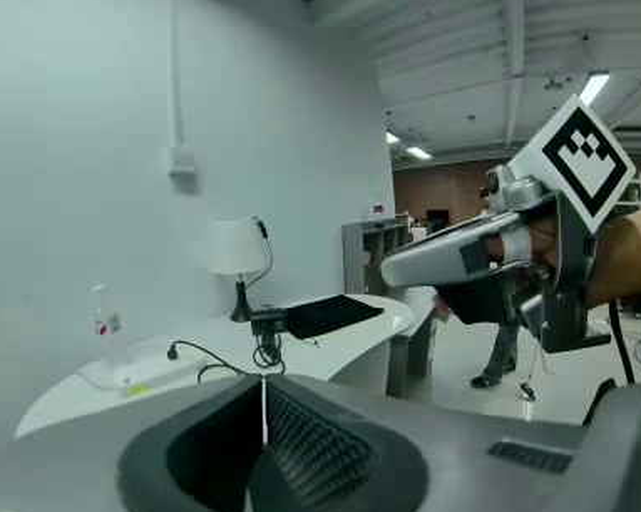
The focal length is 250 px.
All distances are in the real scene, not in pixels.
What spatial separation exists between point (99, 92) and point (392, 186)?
2.135 metres

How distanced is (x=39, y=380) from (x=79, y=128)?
74.0cm

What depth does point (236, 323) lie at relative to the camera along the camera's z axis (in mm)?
796

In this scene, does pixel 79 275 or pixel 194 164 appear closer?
pixel 79 275

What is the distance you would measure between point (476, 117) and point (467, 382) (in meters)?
3.841

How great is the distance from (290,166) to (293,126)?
0.220 metres

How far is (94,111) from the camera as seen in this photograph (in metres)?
0.486

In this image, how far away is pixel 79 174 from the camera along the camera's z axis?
0.476 meters

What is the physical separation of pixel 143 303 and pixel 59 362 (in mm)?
309

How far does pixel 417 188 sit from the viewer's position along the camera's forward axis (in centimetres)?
533.4

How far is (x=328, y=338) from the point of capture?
702mm

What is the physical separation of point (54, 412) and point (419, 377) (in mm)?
2269

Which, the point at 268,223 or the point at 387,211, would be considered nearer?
the point at 268,223

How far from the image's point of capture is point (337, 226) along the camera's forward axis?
4.908 feet

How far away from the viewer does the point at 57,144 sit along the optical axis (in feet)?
1.363

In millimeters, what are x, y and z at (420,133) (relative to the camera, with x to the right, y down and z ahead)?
(1890, -2201, 4374)

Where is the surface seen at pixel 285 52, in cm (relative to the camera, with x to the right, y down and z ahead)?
(-13.5, -108.1, 112.6)

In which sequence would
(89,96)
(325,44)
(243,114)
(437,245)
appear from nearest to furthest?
(437,245)
(89,96)
(243,114)
(325,44)

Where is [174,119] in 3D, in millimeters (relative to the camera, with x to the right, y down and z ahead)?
(-471, -473, 697)

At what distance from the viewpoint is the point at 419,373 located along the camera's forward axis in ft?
6.496

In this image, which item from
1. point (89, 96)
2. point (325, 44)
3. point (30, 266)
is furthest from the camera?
point (325, 44)

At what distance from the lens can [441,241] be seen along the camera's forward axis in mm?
170

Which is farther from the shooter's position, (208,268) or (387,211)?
(387,211)
